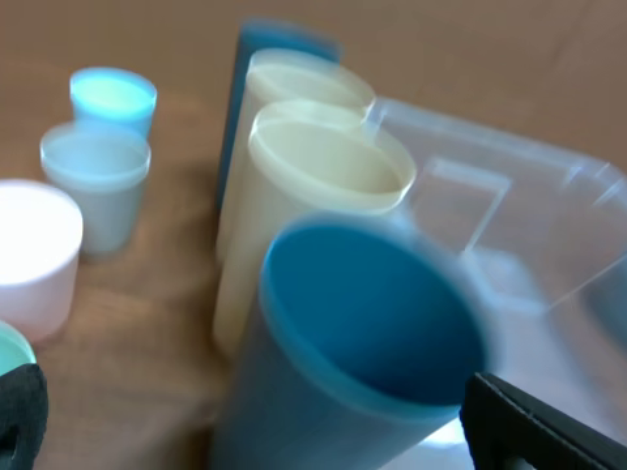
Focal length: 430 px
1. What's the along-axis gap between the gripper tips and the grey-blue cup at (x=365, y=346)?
Approx. 9.9 cm.
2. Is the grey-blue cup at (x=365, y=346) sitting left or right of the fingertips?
Right.
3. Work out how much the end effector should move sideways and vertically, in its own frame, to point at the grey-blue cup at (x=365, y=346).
5.5 cm right / 7.3 cm down.
